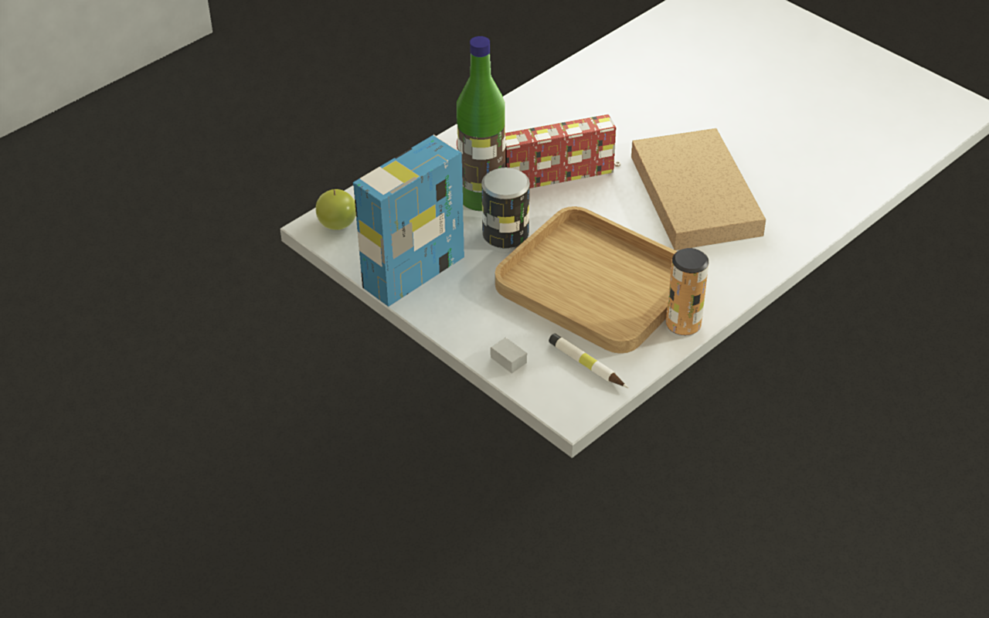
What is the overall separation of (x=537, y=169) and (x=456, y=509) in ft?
2.357

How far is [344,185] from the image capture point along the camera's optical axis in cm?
359.9

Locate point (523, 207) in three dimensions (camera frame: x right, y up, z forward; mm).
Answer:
(45, 157, 2416)

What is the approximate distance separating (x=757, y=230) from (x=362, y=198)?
64.2 cm

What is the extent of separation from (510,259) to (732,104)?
58.0cm

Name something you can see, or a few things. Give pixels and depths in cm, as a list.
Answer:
- tray [590,279]: 240.8 cm
- box [563,151]: 253.5 cm

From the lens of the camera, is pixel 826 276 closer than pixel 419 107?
Yes

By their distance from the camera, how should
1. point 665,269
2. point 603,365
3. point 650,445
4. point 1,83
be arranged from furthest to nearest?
1. point 1,83
2. point 650,445
3. point 665,269
4. point 603,365

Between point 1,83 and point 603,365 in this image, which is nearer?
point 603,365

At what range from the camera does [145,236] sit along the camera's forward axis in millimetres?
3474

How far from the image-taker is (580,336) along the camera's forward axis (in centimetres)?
232.2

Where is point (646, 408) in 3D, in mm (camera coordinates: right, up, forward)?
(300, -196, 3095)

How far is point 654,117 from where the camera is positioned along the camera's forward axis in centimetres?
270.8

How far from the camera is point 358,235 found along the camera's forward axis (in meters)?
2.325

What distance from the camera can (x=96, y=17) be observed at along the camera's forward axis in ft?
12.308

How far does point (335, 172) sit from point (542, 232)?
1.267 metres

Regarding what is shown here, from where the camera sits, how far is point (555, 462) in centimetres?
299.6

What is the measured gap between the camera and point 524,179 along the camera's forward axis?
241.4 centimetres
